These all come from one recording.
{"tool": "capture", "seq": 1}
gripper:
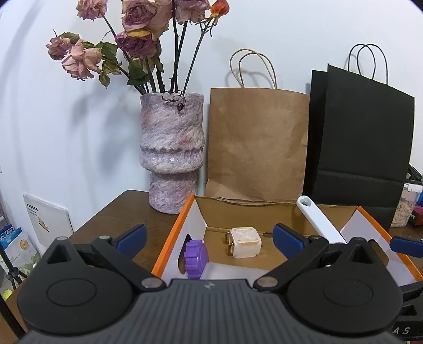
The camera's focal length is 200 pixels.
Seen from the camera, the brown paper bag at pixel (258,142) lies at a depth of 0.374 metres.
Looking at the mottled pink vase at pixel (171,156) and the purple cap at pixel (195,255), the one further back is the mottled pink vase.
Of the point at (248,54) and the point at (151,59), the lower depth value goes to the point at (151,59).
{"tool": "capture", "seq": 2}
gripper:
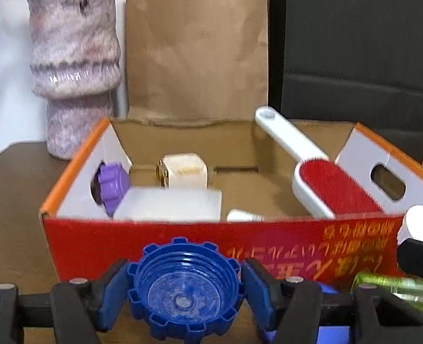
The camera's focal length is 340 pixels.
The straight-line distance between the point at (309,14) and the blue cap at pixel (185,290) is 0.389 metres.
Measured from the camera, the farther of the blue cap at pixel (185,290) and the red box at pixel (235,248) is the red box.
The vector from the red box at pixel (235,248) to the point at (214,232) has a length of 0.019 metres.
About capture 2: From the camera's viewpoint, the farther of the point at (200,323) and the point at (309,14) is the point at (309,14).
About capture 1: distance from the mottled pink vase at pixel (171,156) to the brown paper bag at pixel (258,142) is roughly 0.167 metres
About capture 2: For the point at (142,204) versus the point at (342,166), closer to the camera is the point at (142,204).
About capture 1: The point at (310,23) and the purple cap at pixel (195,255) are 0.534 metres apart.
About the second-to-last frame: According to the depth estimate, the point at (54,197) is 0.631 metres from the camera.
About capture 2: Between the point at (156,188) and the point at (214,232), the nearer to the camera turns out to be the point at (214,232).
